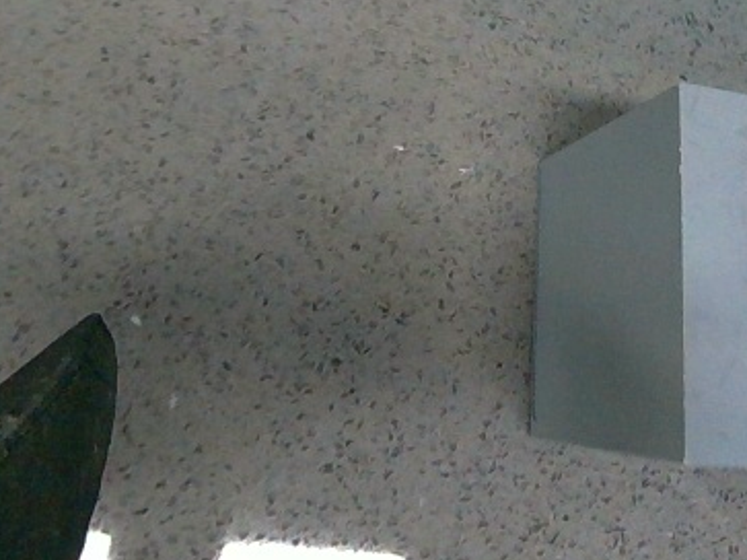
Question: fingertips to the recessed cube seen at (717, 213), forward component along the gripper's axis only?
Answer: 8.5 centimetres forward.

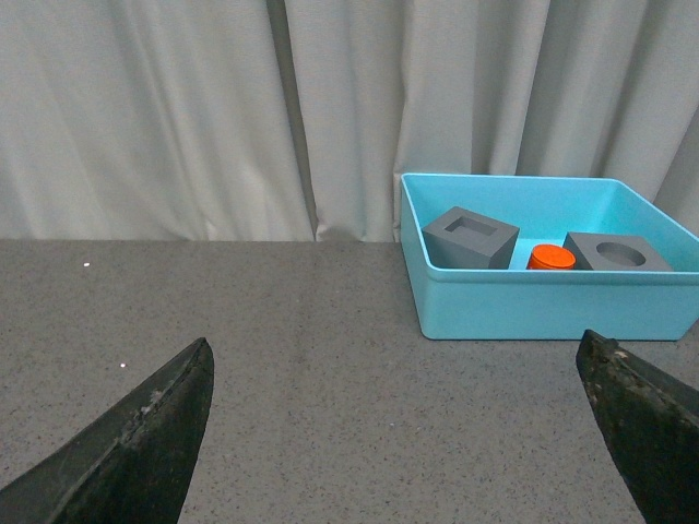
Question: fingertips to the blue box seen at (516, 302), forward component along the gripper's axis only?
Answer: 28.9 centimetres forward.

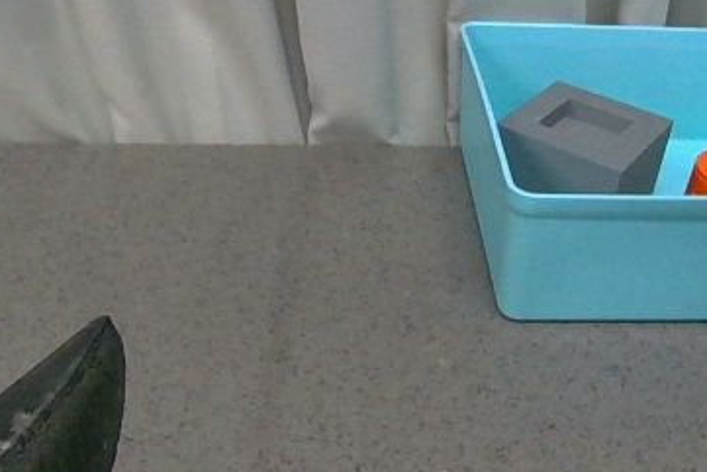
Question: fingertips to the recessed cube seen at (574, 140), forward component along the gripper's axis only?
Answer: 37.3 centimetres forward.

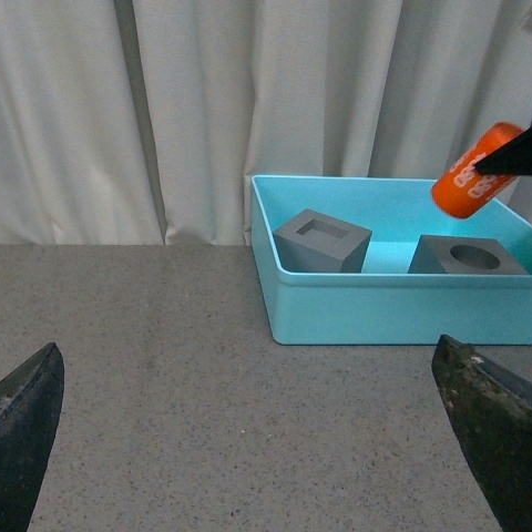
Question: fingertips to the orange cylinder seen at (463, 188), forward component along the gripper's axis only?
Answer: 27.8 centimetres forward.

